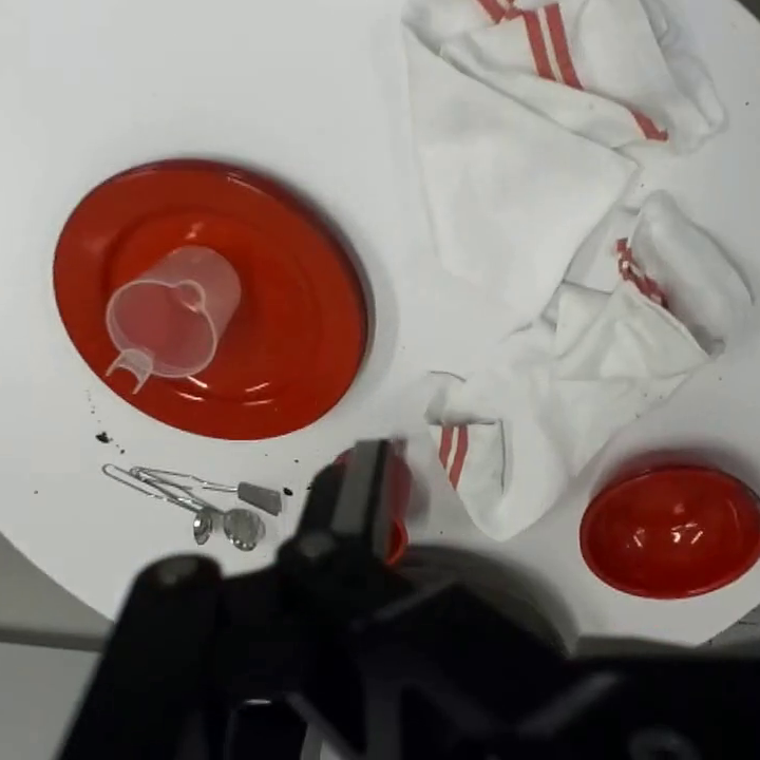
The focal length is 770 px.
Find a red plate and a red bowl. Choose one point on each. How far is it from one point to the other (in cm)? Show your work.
Red plate: pixel (293, 327), depth ≈ 65.7 cm
Red bowl: pixel (672, 533), depth ≈ 72.5 cm
Gap in the image plane ≈ 38.9 cm
Depth gap = 72.5 − 65.7 = 6.8 cm
Distance = √(gap in the image plane² + depth gap²) = √(38.9² + 6.8²) = 39.5 cm
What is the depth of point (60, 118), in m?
0.59
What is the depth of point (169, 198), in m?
0.59
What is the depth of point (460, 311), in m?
0.65
